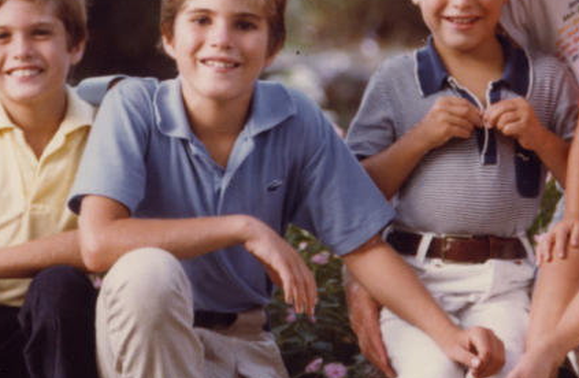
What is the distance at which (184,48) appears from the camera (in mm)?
3207

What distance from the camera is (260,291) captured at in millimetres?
3348

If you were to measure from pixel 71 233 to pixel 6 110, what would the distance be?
35 cm

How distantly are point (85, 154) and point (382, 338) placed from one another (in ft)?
2.38

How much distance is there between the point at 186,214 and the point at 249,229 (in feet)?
0.80

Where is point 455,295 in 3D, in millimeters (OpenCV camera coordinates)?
(342, 219, 3279)

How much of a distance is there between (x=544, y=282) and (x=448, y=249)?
0.75 ft

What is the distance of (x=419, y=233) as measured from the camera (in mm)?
3344

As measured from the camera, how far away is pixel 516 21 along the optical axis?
11.5ft

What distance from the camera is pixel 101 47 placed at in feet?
26.6

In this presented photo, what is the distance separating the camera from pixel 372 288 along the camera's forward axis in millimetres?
3227

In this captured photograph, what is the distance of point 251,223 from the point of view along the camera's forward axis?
302 centimetres

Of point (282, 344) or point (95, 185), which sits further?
point (282, 344)

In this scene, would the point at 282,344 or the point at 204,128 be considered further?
the point at 282,344

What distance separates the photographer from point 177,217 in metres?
3.23

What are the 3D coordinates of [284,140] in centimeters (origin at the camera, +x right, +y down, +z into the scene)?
(-1, -10, 324)

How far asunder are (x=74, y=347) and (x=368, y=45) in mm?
7012

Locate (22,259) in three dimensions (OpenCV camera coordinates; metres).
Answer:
(-0.54, 0.14, 3.15)

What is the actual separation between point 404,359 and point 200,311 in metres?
0.44

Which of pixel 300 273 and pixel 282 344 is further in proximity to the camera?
pixel 282 344

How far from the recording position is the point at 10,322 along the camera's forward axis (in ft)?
10.9
